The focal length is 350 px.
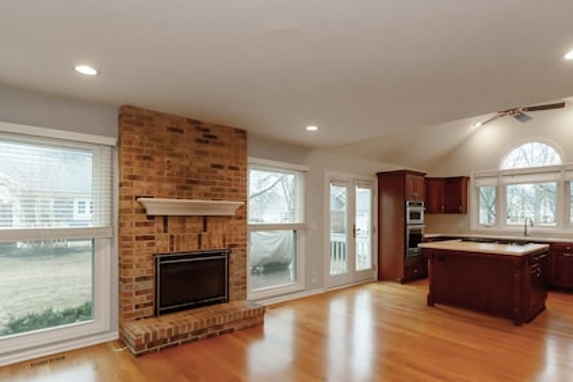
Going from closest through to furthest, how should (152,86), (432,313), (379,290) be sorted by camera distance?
(152,86)
(432,313)
(379,290)

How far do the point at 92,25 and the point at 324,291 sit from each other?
4.78 meters

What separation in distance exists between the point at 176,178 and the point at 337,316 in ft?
8.46

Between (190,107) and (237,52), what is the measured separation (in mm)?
1428

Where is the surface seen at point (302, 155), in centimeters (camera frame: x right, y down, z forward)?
(26, -56, 543)

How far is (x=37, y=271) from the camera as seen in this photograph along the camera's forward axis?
3.21 m

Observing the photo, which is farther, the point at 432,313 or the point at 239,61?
the point at 432,313

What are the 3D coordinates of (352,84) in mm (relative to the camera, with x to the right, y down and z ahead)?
(559, -889, 2898)

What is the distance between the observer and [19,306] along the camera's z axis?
123 inches

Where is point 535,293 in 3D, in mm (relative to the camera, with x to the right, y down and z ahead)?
(3187, 1307, 4356)

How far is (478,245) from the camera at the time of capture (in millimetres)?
4649

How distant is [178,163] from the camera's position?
3.91m

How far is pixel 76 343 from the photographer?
335 cm

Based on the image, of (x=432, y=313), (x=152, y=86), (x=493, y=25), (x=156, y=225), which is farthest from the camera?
(x=432, y=313)

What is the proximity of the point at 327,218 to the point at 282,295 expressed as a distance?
1459 millimetres

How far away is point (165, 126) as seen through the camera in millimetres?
3803

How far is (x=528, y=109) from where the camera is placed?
506 centimetres

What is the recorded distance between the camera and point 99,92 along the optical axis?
317 centimetres

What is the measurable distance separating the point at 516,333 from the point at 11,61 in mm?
5215

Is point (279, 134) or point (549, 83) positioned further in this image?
point (279, 134)

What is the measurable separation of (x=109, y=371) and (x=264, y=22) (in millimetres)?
2917

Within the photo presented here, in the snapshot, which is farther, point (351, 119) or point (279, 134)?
point (279, 134)

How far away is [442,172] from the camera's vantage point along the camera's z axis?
25.2ft
